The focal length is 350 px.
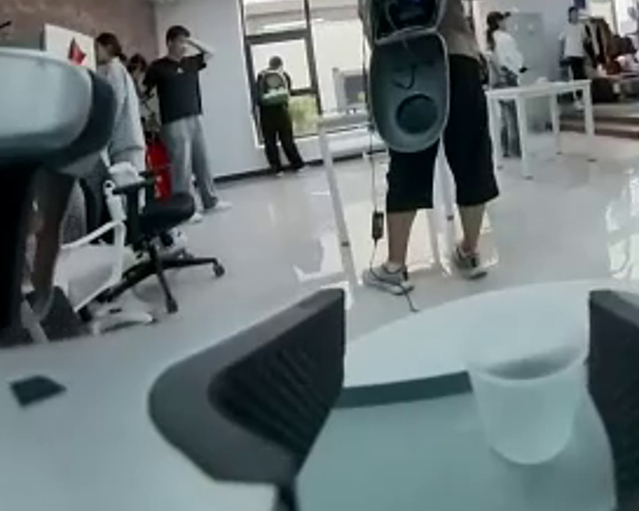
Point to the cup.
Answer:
[527,399]

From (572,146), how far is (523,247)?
2.334m

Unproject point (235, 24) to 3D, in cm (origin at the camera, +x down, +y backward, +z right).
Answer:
(-294.7, -430.8, -136.0)

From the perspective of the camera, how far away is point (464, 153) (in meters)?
1.268

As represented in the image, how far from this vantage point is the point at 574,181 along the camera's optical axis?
2.216 metres

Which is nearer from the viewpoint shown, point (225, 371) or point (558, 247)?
point (225, 371)

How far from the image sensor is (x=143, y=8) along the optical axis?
3890mm

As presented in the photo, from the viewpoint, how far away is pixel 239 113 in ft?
15.808

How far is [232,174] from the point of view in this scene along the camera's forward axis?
5.109m

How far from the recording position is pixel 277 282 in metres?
2.087

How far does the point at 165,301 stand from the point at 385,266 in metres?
1.237

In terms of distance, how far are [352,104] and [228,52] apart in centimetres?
349.4

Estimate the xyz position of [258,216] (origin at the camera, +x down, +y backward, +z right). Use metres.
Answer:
(-0.322, -3.292, -0.537)

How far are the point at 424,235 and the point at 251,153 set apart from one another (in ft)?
11.633

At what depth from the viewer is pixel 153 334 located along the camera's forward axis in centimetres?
181.3

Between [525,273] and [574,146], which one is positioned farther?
[574,146]

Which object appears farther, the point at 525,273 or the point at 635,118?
the point at 635,118

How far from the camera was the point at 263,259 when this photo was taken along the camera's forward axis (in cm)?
241.9
